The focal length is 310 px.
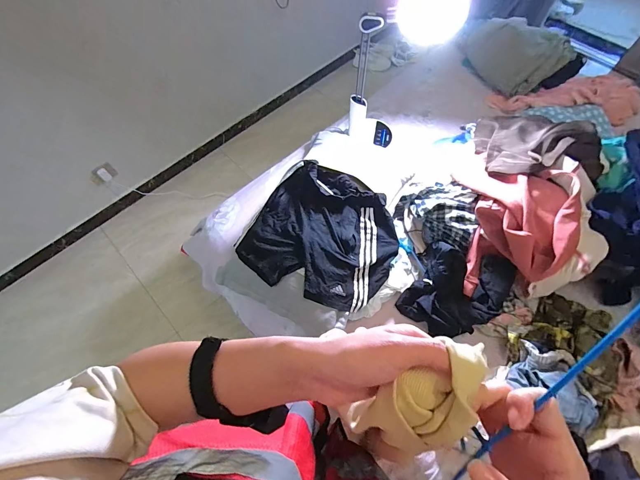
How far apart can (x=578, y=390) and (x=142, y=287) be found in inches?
63.47

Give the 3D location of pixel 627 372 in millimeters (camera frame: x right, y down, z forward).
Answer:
(767, 331, 781)

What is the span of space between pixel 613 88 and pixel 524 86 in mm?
322

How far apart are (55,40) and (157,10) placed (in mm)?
432

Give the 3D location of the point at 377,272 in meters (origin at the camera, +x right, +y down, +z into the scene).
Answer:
(0.172, 0.099, 0.943)

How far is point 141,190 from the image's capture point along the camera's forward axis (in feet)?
5.359

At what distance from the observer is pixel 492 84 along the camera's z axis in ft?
4.119

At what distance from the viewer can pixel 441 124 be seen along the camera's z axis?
124.3 centimetres

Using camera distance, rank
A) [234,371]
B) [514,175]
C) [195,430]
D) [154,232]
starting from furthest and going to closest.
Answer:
[154,232]
[514,175]
[195,430]
[234,371]

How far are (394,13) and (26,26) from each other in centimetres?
179.3

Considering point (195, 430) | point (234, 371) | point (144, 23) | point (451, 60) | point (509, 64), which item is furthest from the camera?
point (451, 60)

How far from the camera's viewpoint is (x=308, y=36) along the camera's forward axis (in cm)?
171.5

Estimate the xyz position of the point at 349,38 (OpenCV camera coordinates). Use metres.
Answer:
(0.170, -1.183, 1.833)

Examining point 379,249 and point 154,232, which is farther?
point 154,232

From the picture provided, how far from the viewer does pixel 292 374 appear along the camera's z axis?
238mm

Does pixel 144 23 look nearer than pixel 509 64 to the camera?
Yes

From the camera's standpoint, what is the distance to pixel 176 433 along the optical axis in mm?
373

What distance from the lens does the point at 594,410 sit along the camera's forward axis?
76.5 cm

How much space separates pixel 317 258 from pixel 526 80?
113.3cm

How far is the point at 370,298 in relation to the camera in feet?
3.057

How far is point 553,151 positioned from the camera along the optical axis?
2.775ft

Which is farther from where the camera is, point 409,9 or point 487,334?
point 409,9

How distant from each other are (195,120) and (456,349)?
1733 millimetres
